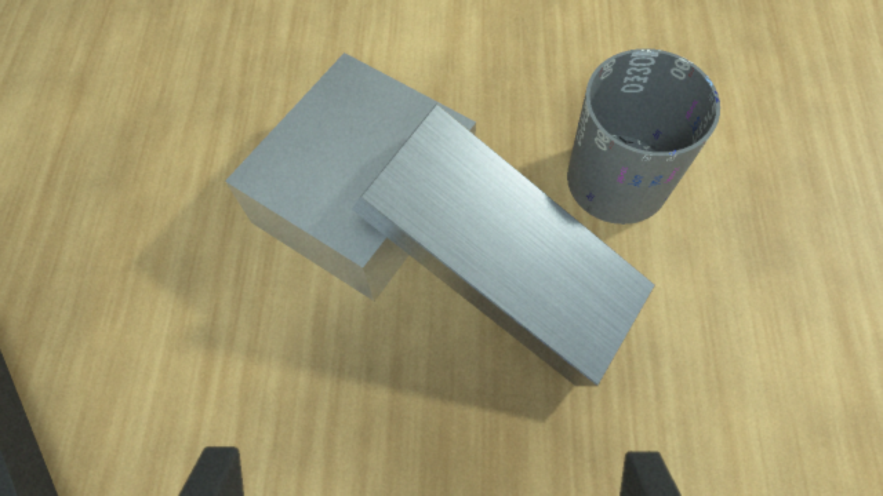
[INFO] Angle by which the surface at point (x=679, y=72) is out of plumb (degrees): 2
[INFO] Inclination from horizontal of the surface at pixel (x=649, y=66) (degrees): 88
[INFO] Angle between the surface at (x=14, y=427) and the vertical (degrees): 0
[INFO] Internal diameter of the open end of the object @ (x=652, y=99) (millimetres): 48
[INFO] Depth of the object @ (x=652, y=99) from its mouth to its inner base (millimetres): 55
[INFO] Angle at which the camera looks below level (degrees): 65
